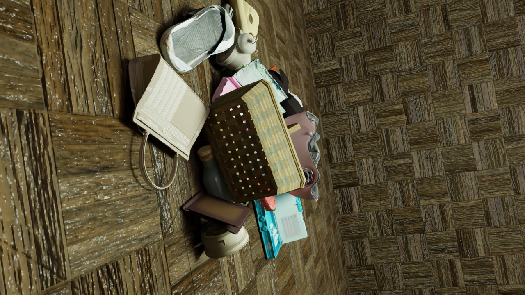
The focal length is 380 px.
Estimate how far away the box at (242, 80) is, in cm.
100.5
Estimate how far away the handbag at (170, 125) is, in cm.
64.4
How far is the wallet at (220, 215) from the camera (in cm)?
73.0
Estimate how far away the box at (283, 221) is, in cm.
114.8
